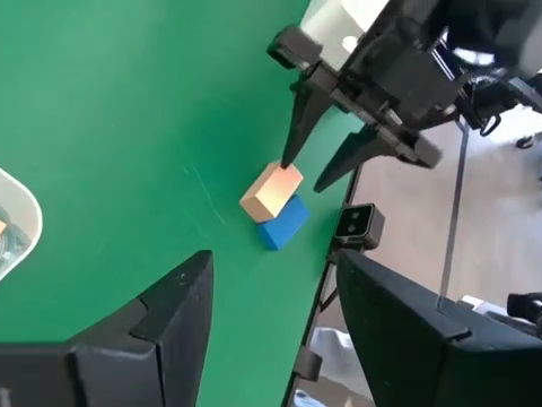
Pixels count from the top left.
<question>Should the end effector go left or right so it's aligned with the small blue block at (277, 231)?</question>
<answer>right</answer>
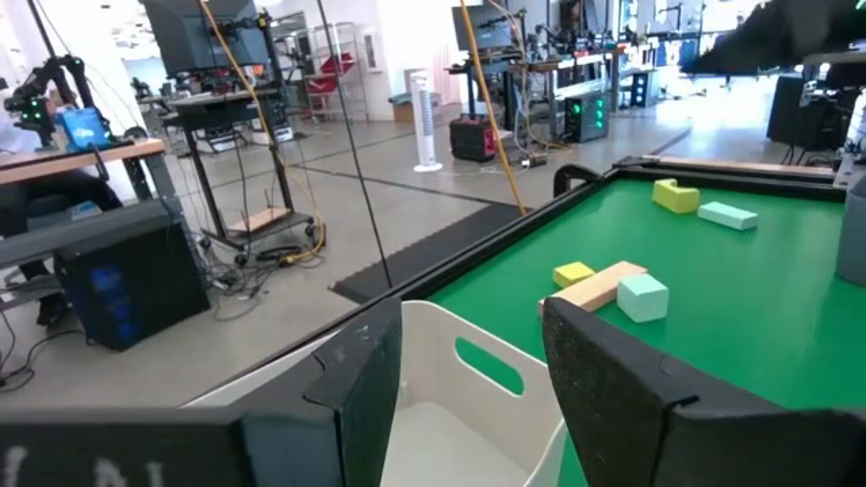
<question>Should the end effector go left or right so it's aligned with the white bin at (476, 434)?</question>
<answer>right</answer>
